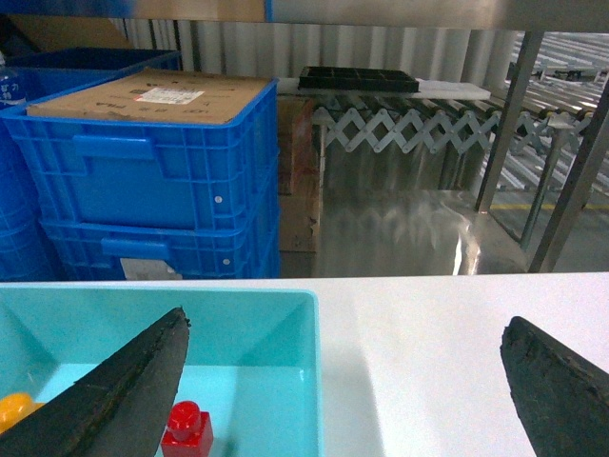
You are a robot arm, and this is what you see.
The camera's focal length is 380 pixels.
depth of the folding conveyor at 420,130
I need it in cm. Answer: 141.3cm, roughly.
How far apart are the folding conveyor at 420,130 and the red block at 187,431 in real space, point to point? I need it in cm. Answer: approx 134.7cm
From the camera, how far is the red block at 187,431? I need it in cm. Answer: Around 29.3cm.
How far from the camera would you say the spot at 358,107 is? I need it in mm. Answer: Looks like 1414mm.
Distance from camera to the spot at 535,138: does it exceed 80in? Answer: no
